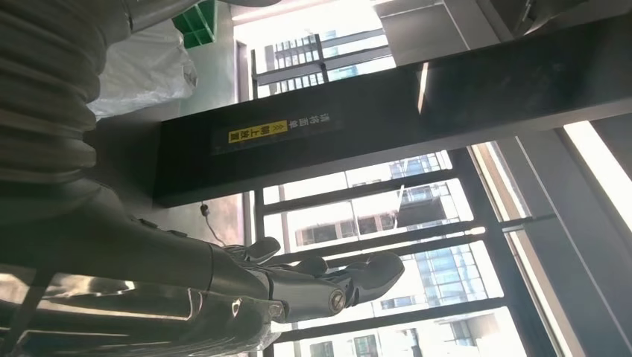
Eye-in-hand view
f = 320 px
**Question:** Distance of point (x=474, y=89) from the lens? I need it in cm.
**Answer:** I'd say 44.9 centimetres.

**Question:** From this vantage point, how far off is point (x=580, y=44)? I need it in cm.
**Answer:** I'd say 45.4 centimetres.

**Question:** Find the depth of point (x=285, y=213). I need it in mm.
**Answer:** Roughly 3217 millimetres.

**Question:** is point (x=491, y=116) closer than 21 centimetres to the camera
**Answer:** no

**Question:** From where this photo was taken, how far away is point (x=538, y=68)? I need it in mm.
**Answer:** 448 millimetres, roughly.

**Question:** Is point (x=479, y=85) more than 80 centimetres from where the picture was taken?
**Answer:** no

